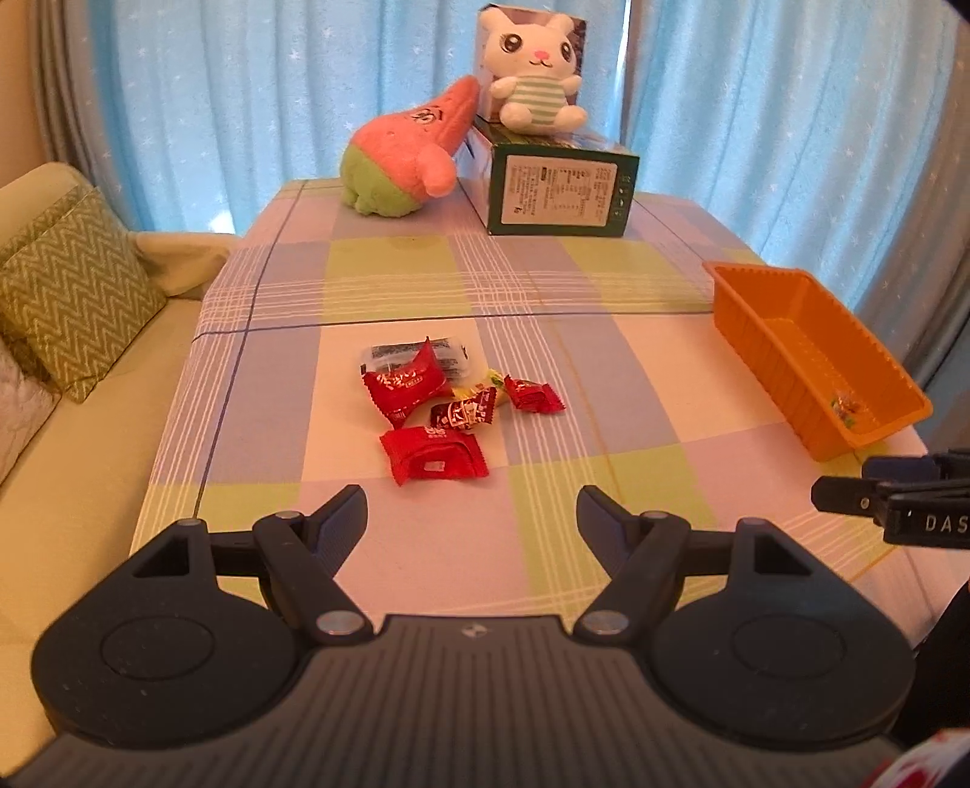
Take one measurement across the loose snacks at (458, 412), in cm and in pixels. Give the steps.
Physical size ≈ 5.1 cm
Edges: (429, 420), (496, 403)
Size in the image = √((496 - 429)² + (420 - 403)²) = 69 px
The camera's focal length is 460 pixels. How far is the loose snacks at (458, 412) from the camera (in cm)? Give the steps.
Distance = focal length · physical size / size in the image = 460 · 5.1 / 69 = 34.0 cm
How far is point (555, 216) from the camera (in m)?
0.562
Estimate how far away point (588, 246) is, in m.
0.567
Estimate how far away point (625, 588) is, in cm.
6.8
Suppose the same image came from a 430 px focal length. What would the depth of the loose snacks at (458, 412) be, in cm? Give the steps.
Distance = focal length · physical size / size in the image = 430 · 5.1 / 69 = 31.8 cm
